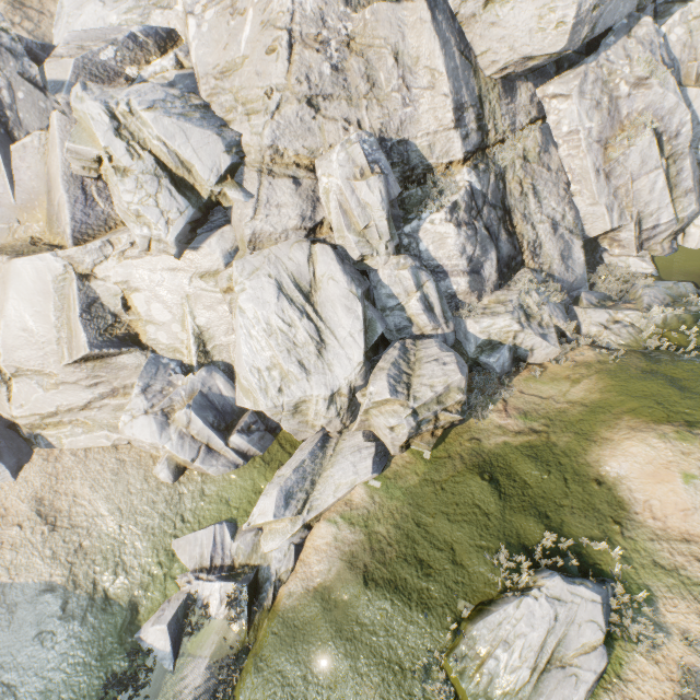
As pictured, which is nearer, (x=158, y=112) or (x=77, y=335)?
(x=158, y=112)

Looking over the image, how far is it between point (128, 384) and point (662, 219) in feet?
73.1

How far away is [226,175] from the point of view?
12383mm

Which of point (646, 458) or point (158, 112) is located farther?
point (158, 112)

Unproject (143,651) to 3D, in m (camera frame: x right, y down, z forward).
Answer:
(-5.73, 8.37, 9.73)

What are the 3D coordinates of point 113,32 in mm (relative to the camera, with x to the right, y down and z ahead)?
(-8975, -12043, 13266)

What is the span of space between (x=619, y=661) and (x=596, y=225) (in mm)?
14489

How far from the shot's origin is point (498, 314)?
41.1 ft

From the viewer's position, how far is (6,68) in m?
12.5

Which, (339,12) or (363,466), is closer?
(363,466)

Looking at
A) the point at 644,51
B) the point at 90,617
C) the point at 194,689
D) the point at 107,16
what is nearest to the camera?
the point at 194,689

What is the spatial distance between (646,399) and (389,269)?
348 inches

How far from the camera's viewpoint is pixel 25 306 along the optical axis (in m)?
12.6

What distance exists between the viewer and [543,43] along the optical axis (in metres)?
11.8

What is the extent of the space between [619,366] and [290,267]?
11657 mm

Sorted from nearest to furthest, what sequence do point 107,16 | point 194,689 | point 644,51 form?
point 194,689
point 644,51
point 107,16

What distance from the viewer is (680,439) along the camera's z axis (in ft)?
30.9

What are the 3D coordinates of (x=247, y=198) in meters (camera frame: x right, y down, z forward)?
(-3.63, -5.37, 12.41)

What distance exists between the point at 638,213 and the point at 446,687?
58.1ft

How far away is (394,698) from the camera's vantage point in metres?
7.71

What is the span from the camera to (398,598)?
8.76m

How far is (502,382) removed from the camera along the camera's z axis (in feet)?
41.3

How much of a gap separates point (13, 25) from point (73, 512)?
1113 inches
